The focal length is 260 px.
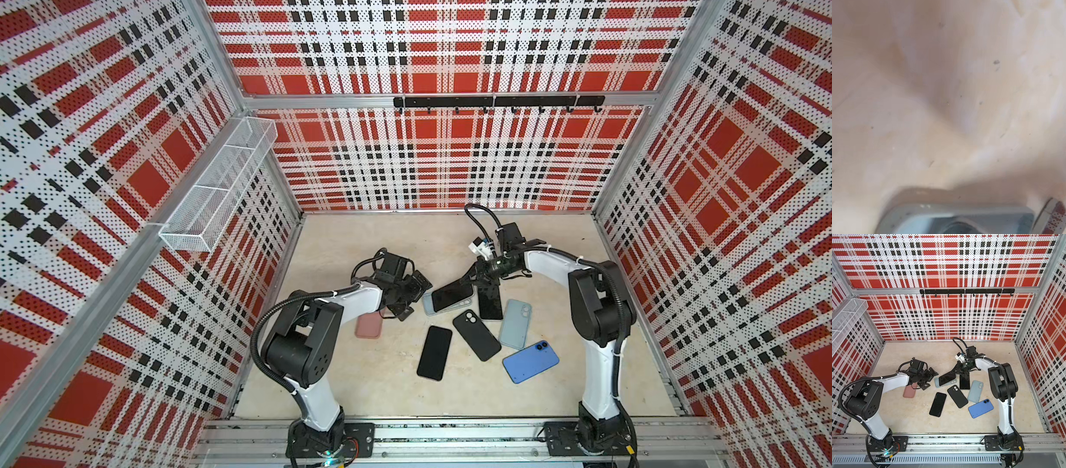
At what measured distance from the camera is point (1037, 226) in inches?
9.50

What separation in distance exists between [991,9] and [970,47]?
0.02 meters

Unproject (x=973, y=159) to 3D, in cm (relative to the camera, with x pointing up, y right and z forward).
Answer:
(-2.3, 1.3, 14.4)

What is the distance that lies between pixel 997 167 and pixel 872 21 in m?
0.11

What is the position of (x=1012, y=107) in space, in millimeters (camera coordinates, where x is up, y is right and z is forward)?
(4, 35, 157)

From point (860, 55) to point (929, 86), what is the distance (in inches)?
1.28

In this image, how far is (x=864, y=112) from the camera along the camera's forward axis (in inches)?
3.48

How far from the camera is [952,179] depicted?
0.445ft

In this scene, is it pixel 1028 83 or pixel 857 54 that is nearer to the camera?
pixel 857 54

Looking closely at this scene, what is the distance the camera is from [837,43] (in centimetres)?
7.7

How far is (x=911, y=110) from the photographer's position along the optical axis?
10.4 centimetres

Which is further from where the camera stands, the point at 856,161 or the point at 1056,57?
the point at 1056,57

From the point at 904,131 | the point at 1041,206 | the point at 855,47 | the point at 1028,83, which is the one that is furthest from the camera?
the point at 1041,206

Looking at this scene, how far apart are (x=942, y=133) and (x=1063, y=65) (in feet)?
0.35

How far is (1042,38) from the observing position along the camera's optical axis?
15.8 cm

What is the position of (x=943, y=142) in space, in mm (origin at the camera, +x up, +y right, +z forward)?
(-12, -3, 122)

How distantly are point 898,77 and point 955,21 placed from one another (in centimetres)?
3.2

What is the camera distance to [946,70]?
0.11m

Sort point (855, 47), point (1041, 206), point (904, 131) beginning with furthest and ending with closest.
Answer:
point (1041, 206)
point (904, 131)
point (855, 47)

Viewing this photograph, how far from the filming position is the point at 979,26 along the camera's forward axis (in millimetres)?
119

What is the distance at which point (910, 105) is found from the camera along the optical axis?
0.10 metres

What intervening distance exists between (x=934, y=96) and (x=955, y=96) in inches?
0.51

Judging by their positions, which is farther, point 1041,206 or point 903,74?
point 1041,206
